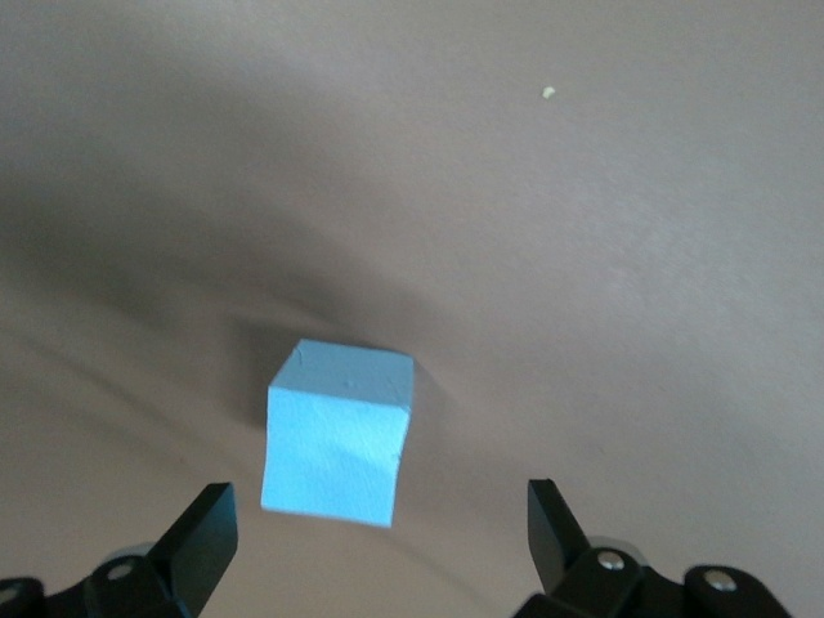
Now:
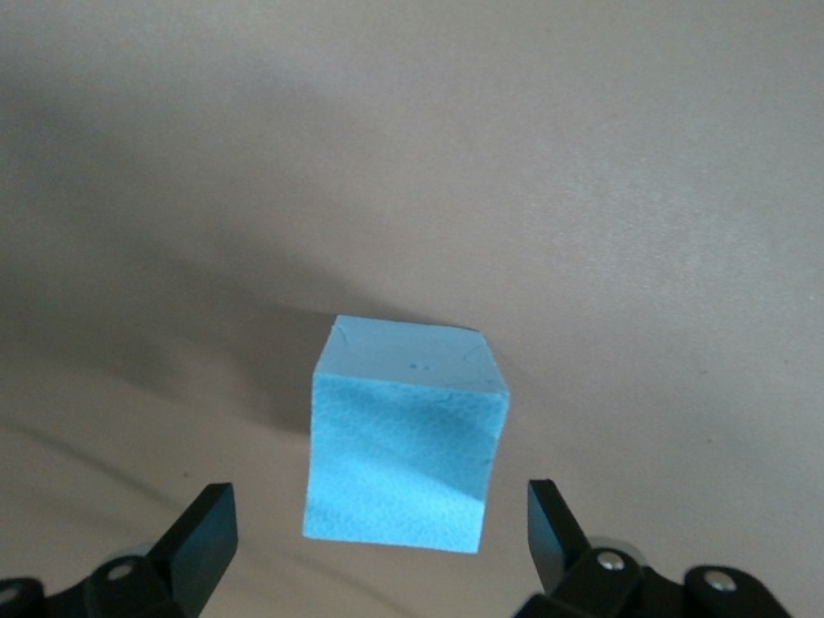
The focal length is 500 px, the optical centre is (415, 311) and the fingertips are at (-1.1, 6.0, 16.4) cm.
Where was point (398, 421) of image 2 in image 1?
[331, 426]
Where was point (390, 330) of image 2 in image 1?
[338, 353]
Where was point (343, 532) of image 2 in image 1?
[290, 504]
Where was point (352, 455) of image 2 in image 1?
[297, 449]
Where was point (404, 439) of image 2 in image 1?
[336, 439]
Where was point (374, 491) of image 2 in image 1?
[313, 476]
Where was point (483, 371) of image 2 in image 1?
[398, 390]
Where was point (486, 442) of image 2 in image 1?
[394, 443]
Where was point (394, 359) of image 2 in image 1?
[333, 378]
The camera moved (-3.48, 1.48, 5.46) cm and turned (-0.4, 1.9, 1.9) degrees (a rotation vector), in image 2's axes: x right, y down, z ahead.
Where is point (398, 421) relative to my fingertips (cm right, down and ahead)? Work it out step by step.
Match in image 1: (331, 426)
Lens distortion: small
Without the rotation = (331, 426) rotated by (0.4, -1.9, -1.9) degrees = (318, 426)
Disparity in x = 318 - 398 = -80 px
Pixels from centre = 318 - 415 = -97 px
Depth = (focal length * move right - pixels from centre * move ahead) / disparity = (500 * (-3.48) - (-97) * 5.46) / (-80) = (-1740 - (-529.62)) / (-80) = -1210.38 / (-80) = 15.1 cm
Right of the camera = (x - centre x) * depth / focal length = (398 - 415) * 15.1 / 500 = -0.5 cm
Down from the camera = (y - centre y) * depth / focal length = (421 - 311) * 15.1 / 500 = 3.3 cm
Offset = (right, down, depth) - fingertips = (-0.5, 3.3, 15.1) - (-1.1, 6.0, 16.4) = (0.6, -2.7, -1.3) cm
Would the fingertips close on that exact spot? no
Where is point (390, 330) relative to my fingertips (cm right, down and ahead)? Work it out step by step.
Match in image 1: (338, 353)
Lens distortion: small
Without the rotation = (338, 353) rotated by (0.4, -1.9, -1.9) degrees = (322, 353)
Disparity in x = 322 - 390 = -68 px
Pixels from centre = 322 - 415 = -93 px
Depth = (focal length * move right - pixels from centre * move ahead) / disparity = (500 * (-3.48) - (-93) * 5.46) / (-68) = (-1740 - (-507.78)) / (-68) = -1232.22 / (-68) = 18.1 cm
Right of the camera = (x - centre x) * depth / focal length = (390 - 415) * 18.1 / 500 = -0.9 cm
Down from the camera = (y - centre y) * depth / focal length = (330 - 311) * 18.1 / 500 = 0.7 cm
Offset = (right, down, depth) - fingertips = (-0.9, 0.7, 18.1) - (-1.1, 6.0, 16.4) = (0.2, -5.3, 1.7) cm
Would the fingertips close on that exact spot? no
